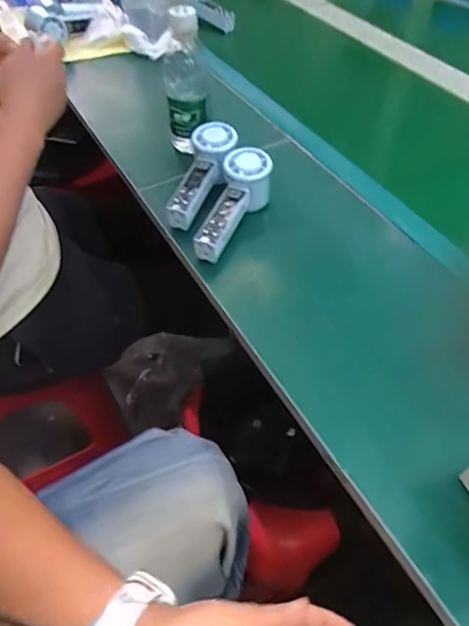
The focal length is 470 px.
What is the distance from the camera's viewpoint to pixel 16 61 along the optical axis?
545 mm

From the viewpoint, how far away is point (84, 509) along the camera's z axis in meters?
0.405

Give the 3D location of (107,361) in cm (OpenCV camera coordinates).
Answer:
(-20.0, 7.7, 73.6)

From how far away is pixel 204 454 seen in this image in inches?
17.67

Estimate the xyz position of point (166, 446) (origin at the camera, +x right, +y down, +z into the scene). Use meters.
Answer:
(-0.064, 0.126, 0.443)

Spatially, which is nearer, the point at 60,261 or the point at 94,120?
the point at 60,261

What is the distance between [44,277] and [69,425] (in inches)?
23.86

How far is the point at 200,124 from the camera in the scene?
24.50 inches

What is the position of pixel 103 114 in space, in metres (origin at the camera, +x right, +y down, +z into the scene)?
(-0.224, -0.339, 0.791)

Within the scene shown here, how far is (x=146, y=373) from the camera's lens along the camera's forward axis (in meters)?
1.271

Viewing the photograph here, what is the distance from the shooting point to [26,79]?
554 millimetres

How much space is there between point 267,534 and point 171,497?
0.271m

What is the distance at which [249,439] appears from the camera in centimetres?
64.5

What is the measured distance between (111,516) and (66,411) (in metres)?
0.797

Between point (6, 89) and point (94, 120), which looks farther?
point (94, 120)

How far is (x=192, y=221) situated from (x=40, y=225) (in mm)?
281

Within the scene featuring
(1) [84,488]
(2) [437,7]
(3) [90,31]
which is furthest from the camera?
(2) [437,7]

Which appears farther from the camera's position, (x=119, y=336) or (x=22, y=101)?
(x=119, y=336)

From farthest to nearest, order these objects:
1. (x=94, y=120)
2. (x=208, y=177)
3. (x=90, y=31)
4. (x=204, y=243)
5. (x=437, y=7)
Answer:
(x=437, y=7) > (x=90, y=31) > (x=94, y=120) > (x=208, y=177) > (x=204, y=243)

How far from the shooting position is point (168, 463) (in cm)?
42.5

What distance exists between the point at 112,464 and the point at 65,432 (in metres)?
0.803

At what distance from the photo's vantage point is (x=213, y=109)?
615 mm

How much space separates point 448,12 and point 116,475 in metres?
1.425
